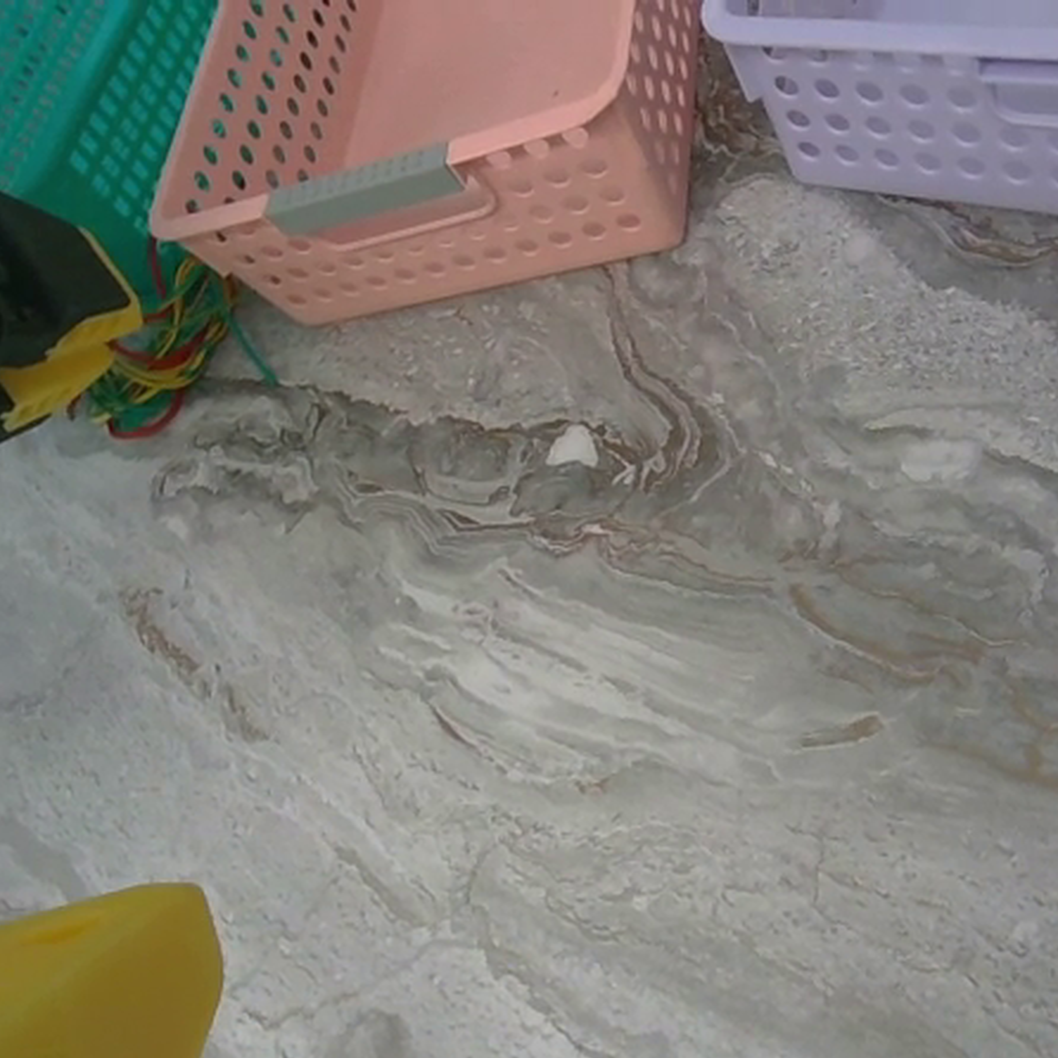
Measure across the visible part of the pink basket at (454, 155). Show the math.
Actual size ≈ 21.4 cm
Edge pixels: (167, 161), (689, 161)
Size in the image = 689 − 167 = 522 px
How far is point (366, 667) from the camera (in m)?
0.349
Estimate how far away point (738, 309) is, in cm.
34.5
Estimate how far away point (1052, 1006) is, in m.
0.229
